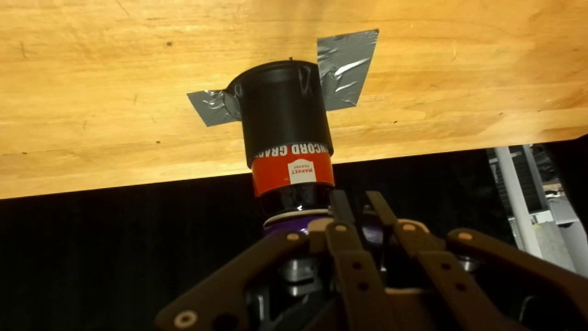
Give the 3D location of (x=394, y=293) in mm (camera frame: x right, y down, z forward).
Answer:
(28, 36, 95)

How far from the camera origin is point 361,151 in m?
0.526

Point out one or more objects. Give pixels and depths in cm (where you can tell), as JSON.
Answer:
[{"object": "black holder", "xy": [285, 110], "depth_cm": 27.8}, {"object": "elastic band", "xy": [294, 214]}]

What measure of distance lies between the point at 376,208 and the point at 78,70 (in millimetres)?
242

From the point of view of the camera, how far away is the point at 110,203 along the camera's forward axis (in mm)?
728

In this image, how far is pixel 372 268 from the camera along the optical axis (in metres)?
0.096

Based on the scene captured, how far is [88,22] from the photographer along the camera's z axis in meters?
0.212

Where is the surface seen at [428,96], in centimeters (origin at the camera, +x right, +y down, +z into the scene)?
(15.2, -8.2, 38.7)

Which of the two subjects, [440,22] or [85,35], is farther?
[440,22]

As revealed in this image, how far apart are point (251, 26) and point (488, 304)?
0.219 m

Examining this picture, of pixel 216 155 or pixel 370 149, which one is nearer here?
pixel 216 155

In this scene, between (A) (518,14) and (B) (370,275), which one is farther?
(A) (518,14)

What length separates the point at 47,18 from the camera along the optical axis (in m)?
0.204

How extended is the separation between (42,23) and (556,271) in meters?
0.283

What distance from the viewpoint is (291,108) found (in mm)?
279

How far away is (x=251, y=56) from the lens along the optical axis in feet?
0.881

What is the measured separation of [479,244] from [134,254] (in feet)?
2.368

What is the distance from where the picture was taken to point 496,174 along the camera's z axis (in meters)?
0.861
